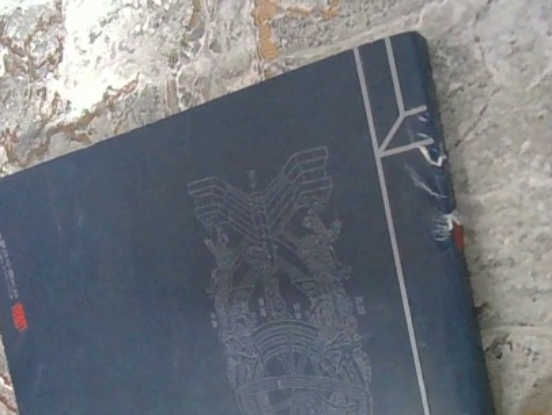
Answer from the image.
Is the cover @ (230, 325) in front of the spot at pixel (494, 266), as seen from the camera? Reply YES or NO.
NO.
